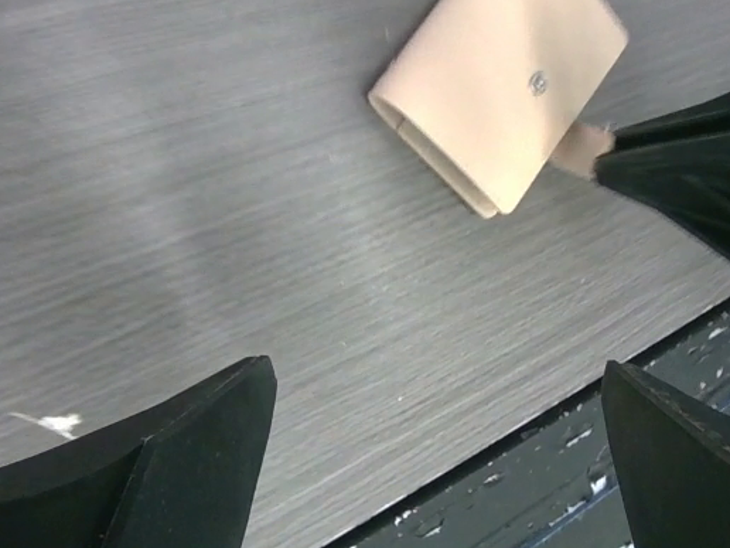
**What distance is pixel (693, 43) from the camera at, in meters? Reply in plain English.**
In camera coordinates, pixel (693, 43) has a depth of 0.316 meters.

**Is pixel (105, 47) more in the foreground than pixel (709, 390)?**
yep

**Pixel (372, 54) — depth, in meters? Reply in plain English.**
Pixel (372, 54) has a depth from the camera of 0.246 meters.

**Give the depth of pixel (485, 244) relative to the camera. I need it in meters. Reply in plain English.**
Relative to the camera, pixel (485, 244) sits at a depth of 0.280 meters.

**Ranking pixel (27, 139) and pixel (300, 462) by distance from the camera, which comes out farther? Reply in plain English.**
As for pixel (27, 139) and pixel (300, 462), the farther away is pixel (300, 462).

